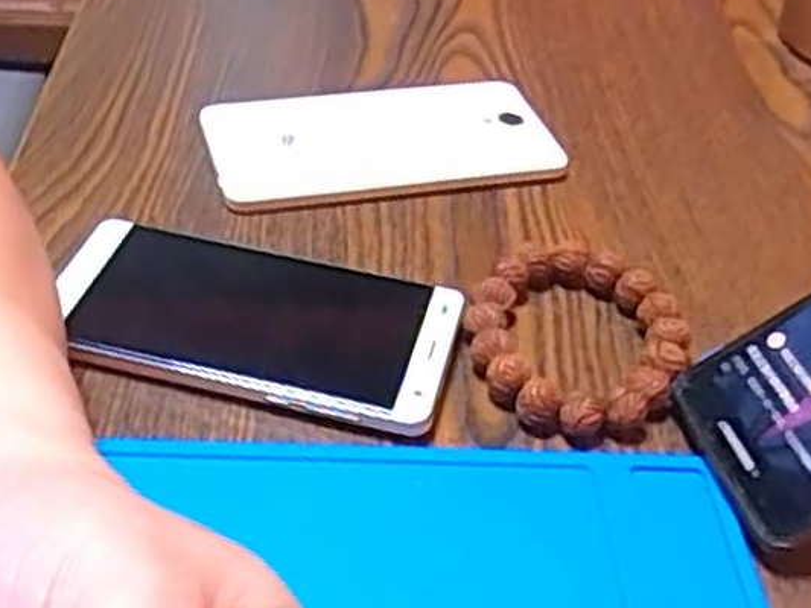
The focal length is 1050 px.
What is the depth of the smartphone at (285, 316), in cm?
37.0
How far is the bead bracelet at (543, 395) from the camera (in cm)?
37.5
